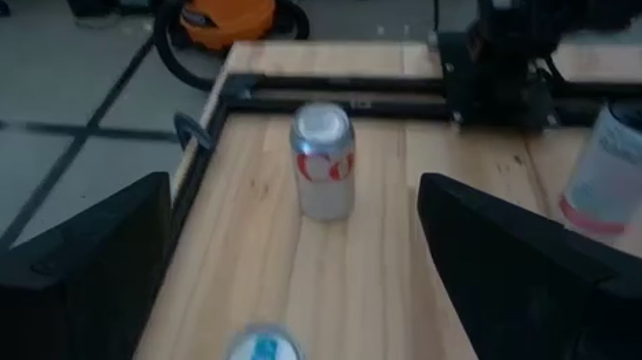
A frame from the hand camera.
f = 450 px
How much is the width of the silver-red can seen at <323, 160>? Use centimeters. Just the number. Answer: 5.9
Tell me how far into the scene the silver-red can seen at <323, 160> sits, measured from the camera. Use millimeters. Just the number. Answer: 430
